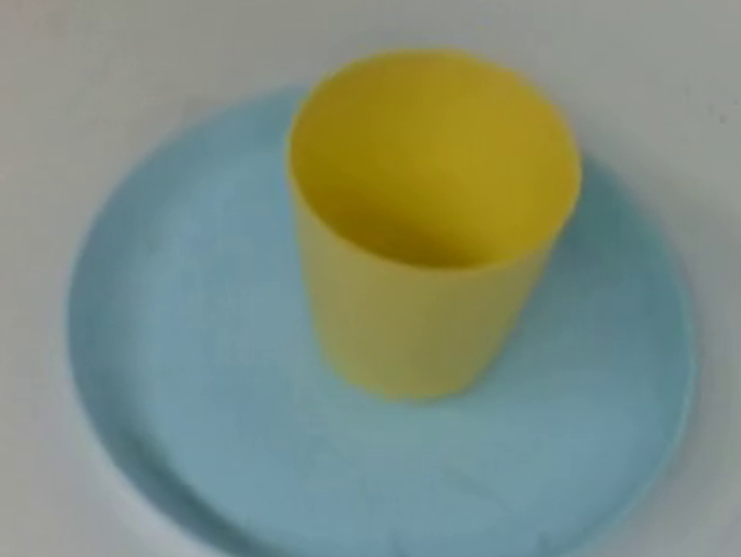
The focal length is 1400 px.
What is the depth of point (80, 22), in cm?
47.6
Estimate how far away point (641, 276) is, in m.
0.44
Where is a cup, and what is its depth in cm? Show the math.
Position in the image: (432, 164)
Edges: (417, 51), (466, 385)
Size in the image = sqrt((466 - 417)**2 + (385 - 51)**2) = 338 px
True size ~ 9.6 cm
Depth = focal length * true size / size in the image = 1400 * 9.6 / 338 = 39.8 cm
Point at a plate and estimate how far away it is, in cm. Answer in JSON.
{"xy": [318, 483], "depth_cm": 40.3}
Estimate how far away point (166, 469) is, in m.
0.40
